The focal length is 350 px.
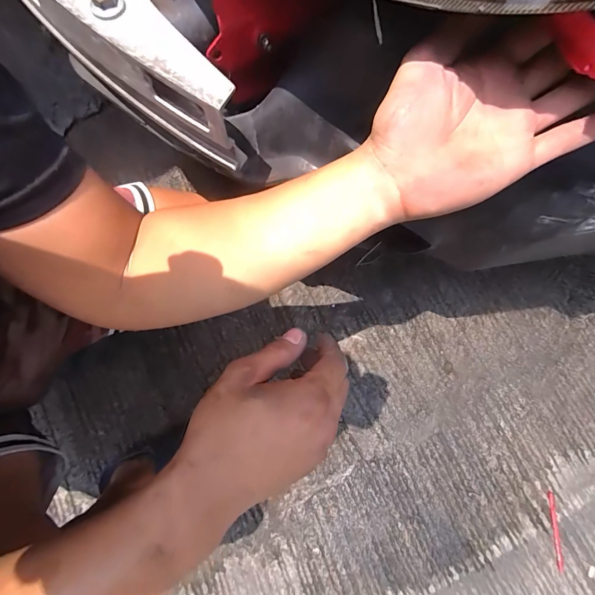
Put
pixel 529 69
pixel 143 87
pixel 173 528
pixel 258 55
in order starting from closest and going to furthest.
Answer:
pixel 173 528 < pixel 529 69 < pixel 143 87 < pixel 258 55

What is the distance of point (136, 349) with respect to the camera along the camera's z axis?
0.74 metres

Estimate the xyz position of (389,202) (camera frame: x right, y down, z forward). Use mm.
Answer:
(63, -65, 243)

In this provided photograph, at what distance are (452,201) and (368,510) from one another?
607mm

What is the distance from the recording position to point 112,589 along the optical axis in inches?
6.87

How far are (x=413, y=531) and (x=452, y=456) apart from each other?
0.482 ft

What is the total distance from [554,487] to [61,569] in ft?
2.52

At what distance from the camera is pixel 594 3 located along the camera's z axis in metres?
0.17

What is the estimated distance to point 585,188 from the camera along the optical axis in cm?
27.0

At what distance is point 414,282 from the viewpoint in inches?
28.78

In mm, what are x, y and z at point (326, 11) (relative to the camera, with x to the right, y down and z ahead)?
(23, -227, 281)

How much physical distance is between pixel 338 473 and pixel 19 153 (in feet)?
2.15

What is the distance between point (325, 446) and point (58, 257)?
8.66 inches

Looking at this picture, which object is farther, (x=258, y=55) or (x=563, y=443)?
(x=563, y=443)

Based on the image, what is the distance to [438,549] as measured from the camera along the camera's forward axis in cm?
61.8

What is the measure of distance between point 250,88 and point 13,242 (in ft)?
0.89

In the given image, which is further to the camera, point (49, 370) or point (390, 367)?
point (390, 367)

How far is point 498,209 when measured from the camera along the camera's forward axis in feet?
1.07

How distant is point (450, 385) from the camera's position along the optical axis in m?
0.69

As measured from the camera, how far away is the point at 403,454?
25.99 inches

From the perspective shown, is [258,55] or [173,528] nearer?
[173,528]

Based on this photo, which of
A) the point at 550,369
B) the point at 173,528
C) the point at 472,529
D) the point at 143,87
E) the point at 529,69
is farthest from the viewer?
the point at 550,369

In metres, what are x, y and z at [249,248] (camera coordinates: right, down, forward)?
(-0.036, -0.037, 0.269)
